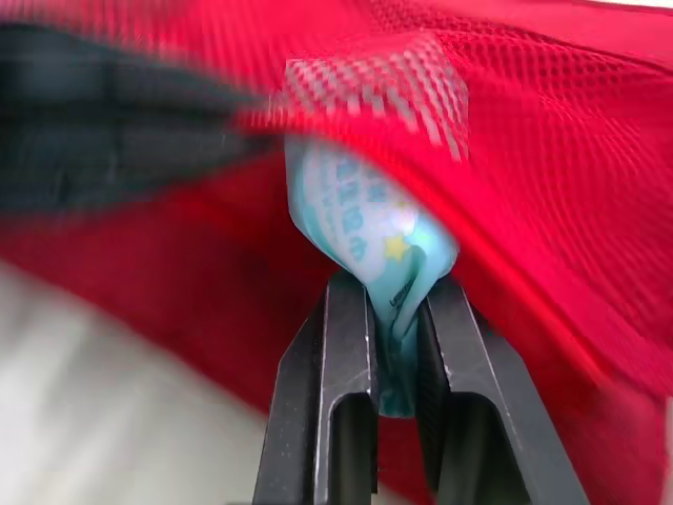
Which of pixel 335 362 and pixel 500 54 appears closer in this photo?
pixel 335 362

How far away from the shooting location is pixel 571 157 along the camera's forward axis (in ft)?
0.389

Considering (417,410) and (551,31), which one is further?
(551,31)

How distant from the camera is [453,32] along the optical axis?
136mm

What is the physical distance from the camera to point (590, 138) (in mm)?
121

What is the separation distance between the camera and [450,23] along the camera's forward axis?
0.141 meters

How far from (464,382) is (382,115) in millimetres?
46

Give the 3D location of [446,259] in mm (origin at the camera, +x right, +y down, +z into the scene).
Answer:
(18, 1, 69)

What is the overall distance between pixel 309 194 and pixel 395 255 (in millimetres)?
18

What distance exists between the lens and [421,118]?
0.240 ft

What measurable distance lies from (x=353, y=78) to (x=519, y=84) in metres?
0.077

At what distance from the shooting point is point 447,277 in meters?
0.072

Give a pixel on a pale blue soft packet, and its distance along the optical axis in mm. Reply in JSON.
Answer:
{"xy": [364, 216], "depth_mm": 69}

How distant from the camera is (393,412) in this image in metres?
0.078

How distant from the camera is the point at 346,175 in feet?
0.228

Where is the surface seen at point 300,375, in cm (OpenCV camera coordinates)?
(-0.6, 1.9, 6.2)

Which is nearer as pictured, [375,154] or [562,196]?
[375,154]

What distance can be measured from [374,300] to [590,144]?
3.69 inches
